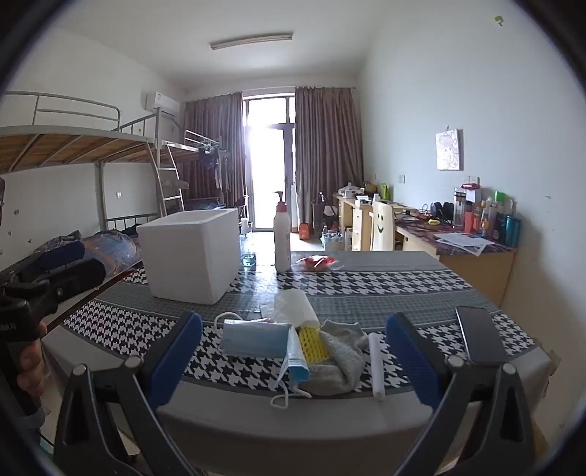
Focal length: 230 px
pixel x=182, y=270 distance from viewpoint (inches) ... 15.3
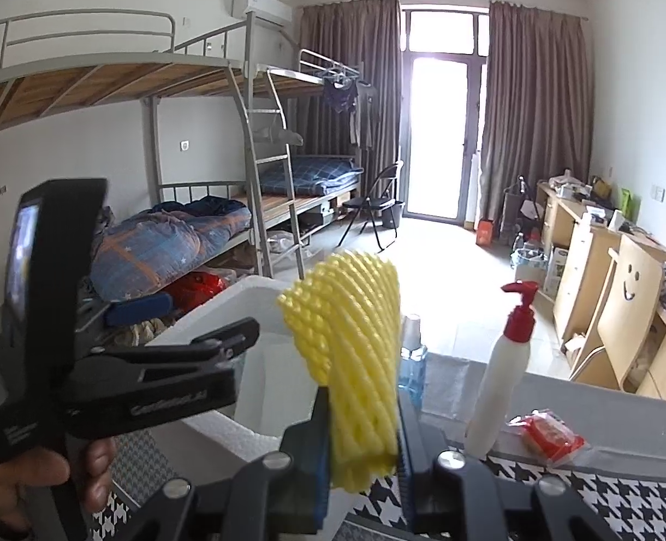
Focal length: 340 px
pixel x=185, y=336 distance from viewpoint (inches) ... 10.2
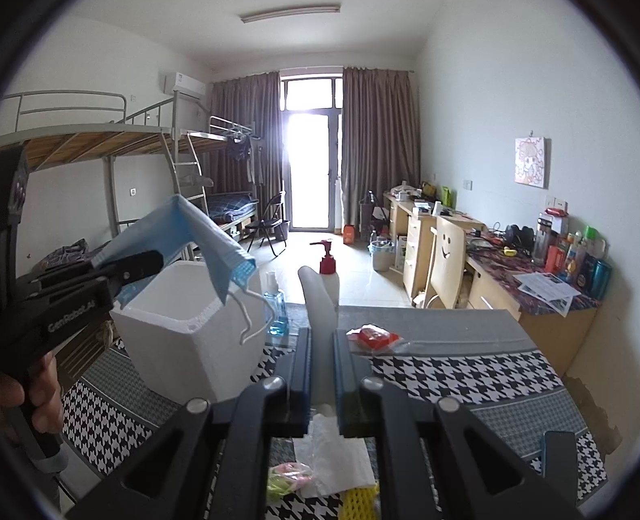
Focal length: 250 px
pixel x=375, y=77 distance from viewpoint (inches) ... 117.9
